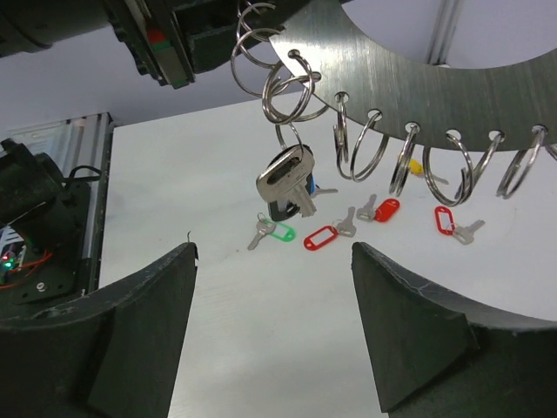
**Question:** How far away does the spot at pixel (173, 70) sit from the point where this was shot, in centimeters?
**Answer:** 13.3 centimeters, roughly.

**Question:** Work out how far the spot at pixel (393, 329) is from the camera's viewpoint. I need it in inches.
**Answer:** I'd say 3.8 inches.

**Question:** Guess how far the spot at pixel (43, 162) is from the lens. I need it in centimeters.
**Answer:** It's roughly 37.2 centimeters from the lens.

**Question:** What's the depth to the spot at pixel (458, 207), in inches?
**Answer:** Its depth is about 18.3 inches.

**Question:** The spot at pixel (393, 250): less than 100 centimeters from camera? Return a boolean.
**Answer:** true

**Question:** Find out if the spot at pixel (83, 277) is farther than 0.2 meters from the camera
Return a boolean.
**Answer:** true

